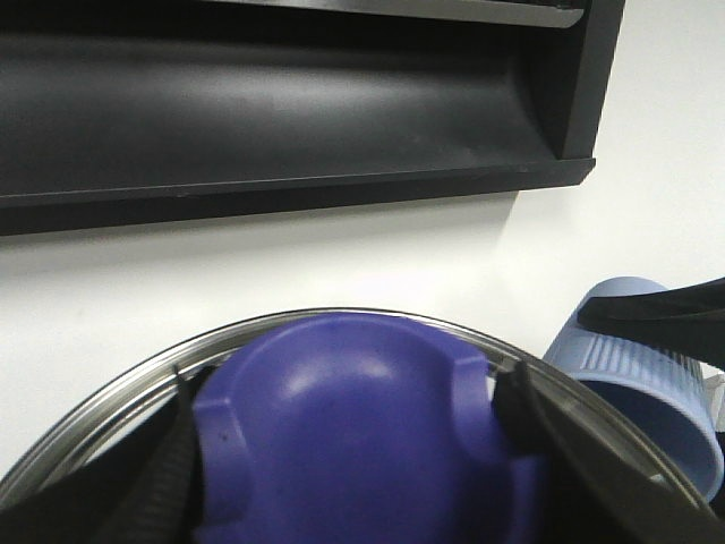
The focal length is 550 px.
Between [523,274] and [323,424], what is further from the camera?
[523,274]

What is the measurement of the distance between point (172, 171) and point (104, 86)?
0.192 ft

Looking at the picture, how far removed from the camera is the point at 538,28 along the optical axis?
42.5cm

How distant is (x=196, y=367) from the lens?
17.9cm

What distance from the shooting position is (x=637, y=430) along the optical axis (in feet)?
0.652

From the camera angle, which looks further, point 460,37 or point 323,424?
point 460,37

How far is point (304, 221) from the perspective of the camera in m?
0.436

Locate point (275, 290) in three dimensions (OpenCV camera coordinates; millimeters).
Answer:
(-69, 35, 439)

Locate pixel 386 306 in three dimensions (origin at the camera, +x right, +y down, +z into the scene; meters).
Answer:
(0.021, 0.053, 0.492)

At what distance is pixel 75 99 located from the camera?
0.308 meters

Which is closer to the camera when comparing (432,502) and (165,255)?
(432,502)

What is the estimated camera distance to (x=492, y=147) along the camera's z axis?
0.427 metres

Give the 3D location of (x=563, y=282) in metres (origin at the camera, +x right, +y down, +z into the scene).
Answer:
(0.209, 0.037, 0.582)

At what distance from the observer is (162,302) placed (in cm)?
39.9

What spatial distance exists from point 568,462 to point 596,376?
195mm

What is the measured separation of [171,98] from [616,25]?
1.038ft

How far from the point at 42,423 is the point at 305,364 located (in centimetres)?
37.0

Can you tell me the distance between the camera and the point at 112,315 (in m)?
0.386

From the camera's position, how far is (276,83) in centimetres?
36.0

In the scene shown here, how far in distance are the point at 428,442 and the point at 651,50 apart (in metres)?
0.565

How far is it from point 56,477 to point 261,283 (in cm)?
27.5

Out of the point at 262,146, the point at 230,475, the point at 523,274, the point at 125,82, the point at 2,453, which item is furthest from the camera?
the point at 523,274

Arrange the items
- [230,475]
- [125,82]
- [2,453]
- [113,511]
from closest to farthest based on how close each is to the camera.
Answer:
[113,511] < [230,475] < [125,82] < [2,453]
